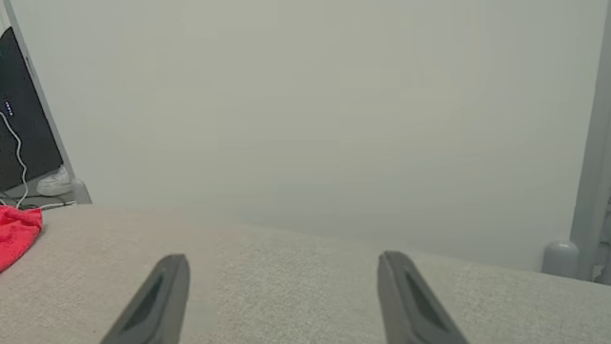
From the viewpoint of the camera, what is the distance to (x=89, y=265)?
0.417 m

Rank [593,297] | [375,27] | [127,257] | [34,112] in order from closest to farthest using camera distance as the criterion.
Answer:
[593,297]
[127,257]
[375,27]
[34,112]

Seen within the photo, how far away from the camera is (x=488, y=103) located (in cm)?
58.6

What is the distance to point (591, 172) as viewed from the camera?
56.4 cm

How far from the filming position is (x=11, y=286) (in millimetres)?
397

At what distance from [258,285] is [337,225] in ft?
1.335

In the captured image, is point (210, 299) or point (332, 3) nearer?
point (210, 299)

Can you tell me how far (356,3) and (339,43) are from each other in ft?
0.175

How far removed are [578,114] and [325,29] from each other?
0.318 meters

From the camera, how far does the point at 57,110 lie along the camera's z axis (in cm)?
98.1

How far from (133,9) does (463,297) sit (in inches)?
27.20

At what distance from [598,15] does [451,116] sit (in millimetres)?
178

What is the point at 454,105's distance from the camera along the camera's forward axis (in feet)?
1.984

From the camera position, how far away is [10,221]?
49.2 centimetres

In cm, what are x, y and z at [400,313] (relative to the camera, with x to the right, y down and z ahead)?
(1.8, 2.6, 8.6)

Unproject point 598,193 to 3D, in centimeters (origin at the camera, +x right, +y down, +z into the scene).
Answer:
(34.3, 2.7, 57.2)

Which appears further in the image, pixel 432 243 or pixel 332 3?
pixel 432 243

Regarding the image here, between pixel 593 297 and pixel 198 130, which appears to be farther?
pixel 198 130

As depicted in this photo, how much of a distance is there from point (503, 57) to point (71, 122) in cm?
82.7

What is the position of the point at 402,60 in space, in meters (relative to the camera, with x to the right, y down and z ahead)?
(0.119, -0.136, 0.613)

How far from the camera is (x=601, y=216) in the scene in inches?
22.82

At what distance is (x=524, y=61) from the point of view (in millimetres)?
551

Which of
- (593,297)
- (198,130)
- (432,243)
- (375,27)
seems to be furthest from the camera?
(198,130)
